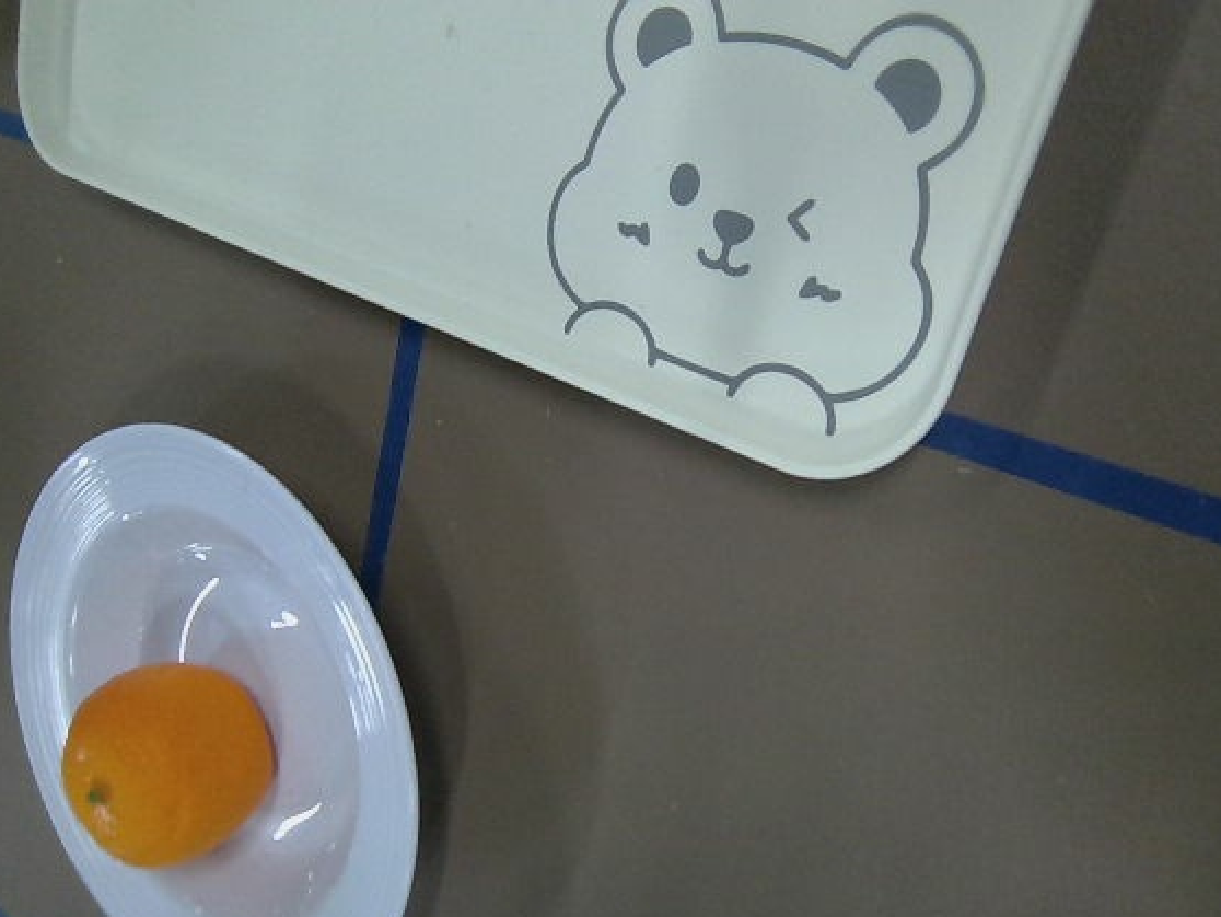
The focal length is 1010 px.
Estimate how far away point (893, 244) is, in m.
0.252
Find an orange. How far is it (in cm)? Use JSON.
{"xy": [171, 756], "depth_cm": 35.9}
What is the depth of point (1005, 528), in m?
0.254
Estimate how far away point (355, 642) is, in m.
0.326
